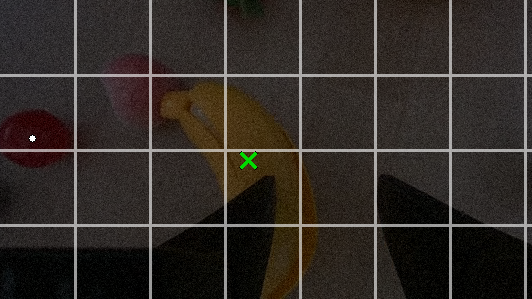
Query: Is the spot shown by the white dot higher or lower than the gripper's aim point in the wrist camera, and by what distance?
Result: You need 1.4 centimetres up.
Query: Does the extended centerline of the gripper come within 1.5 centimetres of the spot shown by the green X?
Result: No.
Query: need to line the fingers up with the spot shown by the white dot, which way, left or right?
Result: Left, I think.
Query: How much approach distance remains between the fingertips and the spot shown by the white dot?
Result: Approx. 1.6 centimetres.
